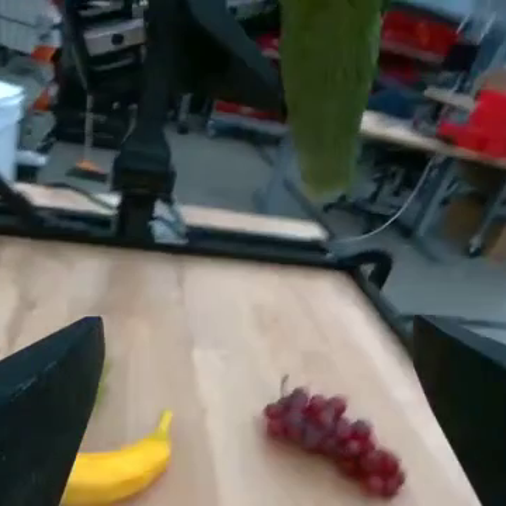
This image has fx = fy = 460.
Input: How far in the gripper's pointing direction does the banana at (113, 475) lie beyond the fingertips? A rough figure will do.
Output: 161 mm
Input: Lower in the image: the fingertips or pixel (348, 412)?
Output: pixel (348, 412)
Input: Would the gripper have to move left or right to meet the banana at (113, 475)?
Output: left
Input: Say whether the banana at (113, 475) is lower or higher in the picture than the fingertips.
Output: lower
